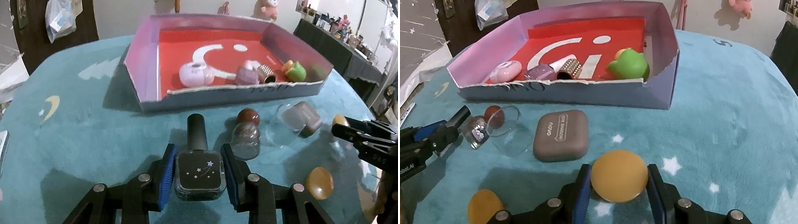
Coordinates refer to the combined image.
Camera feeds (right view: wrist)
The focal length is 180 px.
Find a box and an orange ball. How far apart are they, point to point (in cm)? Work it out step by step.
Box: at (571, 96), depth ~ 18.0 cm
Orange ball: at (619, 175), depth ~ 10.8 cm
Gap across the image ~ 7.8 cm
Depth gap = 18.0 - 10.8 = 7.2 cm
Straight-line distance = sqrt(gap across the image**2 + depth gap**2) = sqrt(7.8**2 + 7.2**2) = 10.6 cm
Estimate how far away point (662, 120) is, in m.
0.173
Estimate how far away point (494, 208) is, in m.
0.101
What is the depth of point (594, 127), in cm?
17.1
